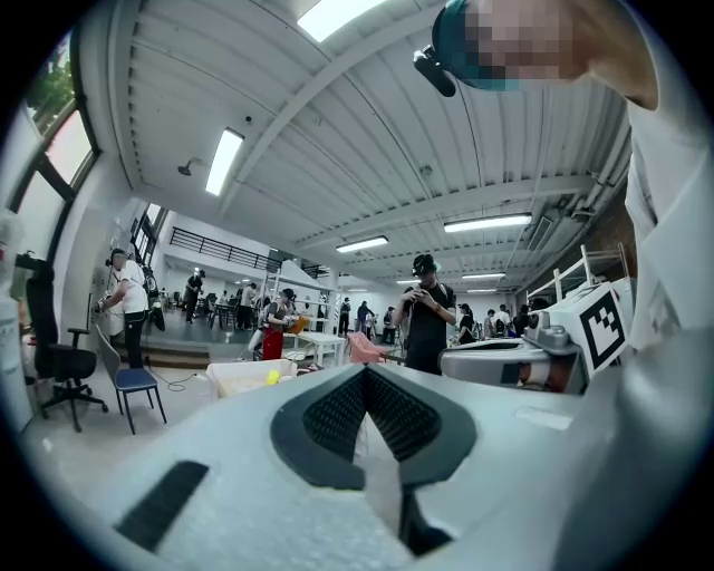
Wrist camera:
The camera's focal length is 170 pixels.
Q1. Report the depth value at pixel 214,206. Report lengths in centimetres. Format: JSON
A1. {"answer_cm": 244}

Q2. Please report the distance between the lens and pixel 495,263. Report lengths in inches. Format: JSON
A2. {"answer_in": 156}

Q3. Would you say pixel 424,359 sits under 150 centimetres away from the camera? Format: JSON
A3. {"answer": true}

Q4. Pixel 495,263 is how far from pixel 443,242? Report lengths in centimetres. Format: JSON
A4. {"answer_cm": 209}

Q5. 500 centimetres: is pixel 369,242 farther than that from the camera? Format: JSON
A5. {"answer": false}

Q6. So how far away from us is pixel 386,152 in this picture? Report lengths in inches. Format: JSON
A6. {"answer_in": 59}

